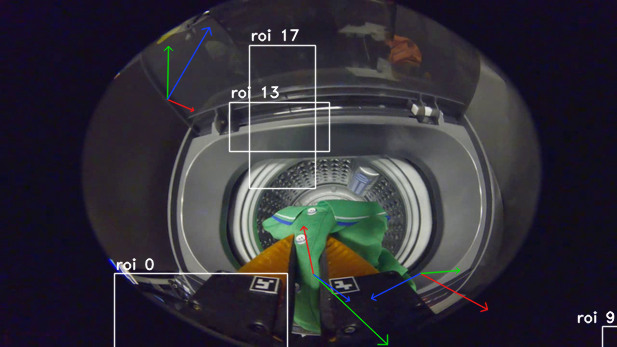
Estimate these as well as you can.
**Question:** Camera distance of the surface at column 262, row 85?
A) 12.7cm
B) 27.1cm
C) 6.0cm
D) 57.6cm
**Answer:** A

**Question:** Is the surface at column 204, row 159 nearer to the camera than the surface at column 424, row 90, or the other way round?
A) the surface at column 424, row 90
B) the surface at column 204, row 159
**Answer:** A

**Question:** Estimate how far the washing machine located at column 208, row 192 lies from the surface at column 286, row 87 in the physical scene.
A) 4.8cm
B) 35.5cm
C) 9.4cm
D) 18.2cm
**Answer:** D

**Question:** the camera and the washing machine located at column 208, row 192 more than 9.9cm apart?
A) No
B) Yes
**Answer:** B

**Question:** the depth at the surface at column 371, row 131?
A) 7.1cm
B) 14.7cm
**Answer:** B

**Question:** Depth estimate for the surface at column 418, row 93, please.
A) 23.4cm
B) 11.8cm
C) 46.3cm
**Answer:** B

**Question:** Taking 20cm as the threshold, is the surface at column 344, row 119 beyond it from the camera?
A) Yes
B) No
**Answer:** B

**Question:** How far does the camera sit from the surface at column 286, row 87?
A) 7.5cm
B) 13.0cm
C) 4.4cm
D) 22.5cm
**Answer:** B

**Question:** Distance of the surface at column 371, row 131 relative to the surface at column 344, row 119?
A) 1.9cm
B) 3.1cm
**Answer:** B

